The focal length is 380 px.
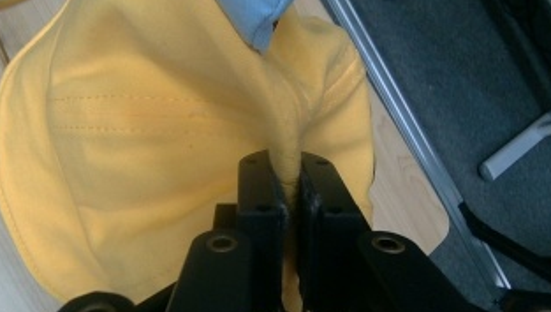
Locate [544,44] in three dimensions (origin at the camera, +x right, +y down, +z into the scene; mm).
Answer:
(1154, -477, 1754)

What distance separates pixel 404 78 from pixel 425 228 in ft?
3.228

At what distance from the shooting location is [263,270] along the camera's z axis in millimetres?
80

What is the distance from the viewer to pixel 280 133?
0.329 ft

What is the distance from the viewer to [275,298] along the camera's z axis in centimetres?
8.2

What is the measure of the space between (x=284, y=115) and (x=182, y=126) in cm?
4.9

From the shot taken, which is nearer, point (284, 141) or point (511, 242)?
point (284, 141)

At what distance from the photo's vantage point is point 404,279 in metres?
0.063

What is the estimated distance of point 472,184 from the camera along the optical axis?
1.422 metres

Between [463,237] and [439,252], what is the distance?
0.122 meters

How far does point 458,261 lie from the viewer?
132.7 cm

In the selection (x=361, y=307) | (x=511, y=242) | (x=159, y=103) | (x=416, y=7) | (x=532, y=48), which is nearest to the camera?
(x=361, y=307)

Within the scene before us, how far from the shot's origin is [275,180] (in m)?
0.097

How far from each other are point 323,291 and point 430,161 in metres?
1.371

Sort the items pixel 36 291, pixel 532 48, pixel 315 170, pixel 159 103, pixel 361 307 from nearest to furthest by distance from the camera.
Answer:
1. pixel 361 307
2. pixel 315 170
3. pixel 159 103
4. pixel 36 291
5. pixel 532 48

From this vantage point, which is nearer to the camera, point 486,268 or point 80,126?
point 80,126

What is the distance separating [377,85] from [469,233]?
1.961ft

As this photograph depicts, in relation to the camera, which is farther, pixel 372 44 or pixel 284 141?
pixel 372 44

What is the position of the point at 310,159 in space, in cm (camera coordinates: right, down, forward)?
(1.0, 0.1, 10.9)

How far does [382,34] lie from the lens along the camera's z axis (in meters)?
1.364

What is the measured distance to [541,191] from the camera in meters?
1.577

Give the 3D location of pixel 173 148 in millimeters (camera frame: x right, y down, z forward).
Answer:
(-37, -3, 136)

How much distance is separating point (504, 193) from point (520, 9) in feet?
2.680
